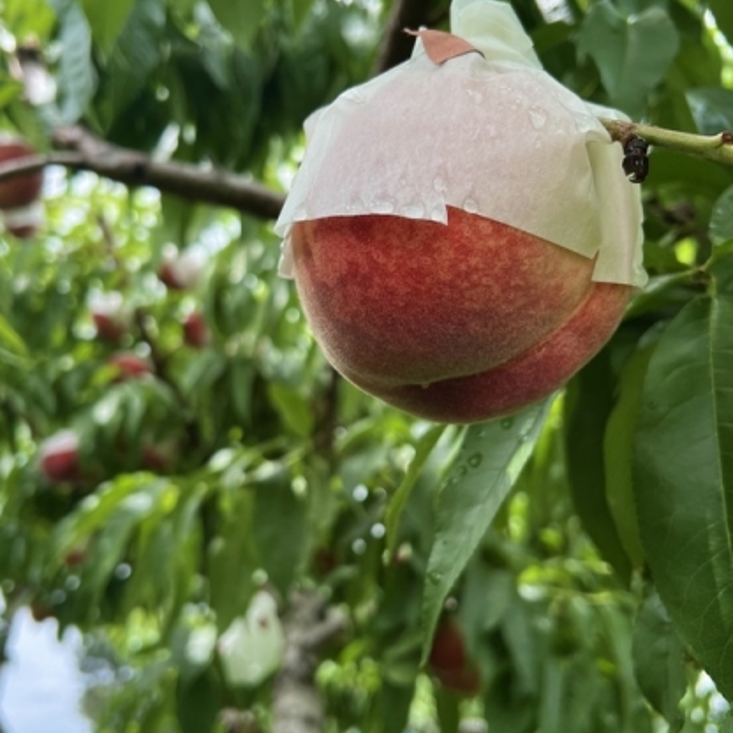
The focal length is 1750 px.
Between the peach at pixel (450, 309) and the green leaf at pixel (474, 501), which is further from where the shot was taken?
the green leaf
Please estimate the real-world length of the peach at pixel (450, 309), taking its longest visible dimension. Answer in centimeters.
7.4 centimetres
